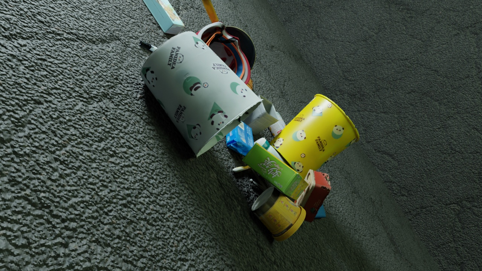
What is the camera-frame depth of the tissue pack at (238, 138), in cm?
111.6
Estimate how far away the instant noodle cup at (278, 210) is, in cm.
97.5
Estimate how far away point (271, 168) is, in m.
1.002
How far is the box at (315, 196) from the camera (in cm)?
115.1
